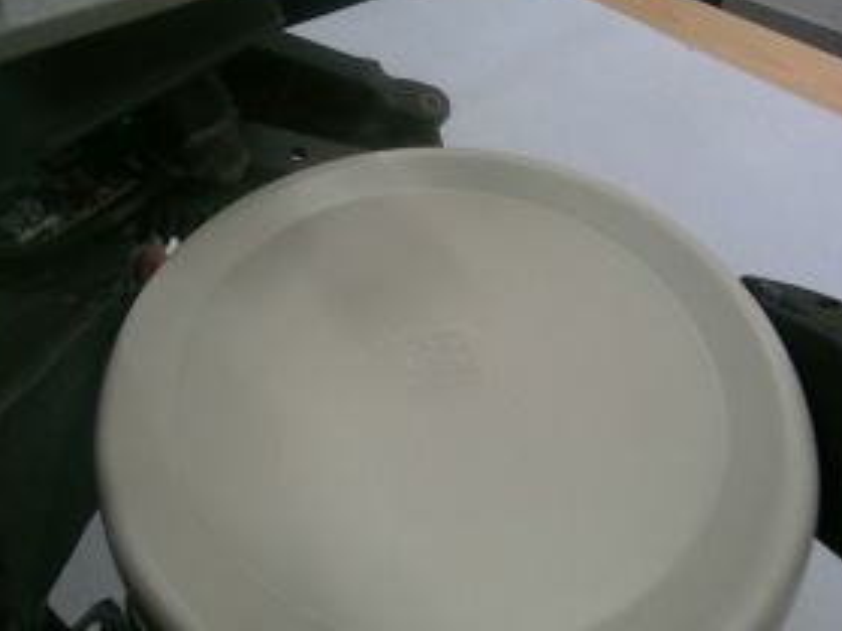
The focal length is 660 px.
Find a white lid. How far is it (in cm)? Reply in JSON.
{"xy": [457, 427], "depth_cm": 7.0}
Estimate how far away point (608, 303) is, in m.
0.08
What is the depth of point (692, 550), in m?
0.06
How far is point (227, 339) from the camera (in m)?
0.08
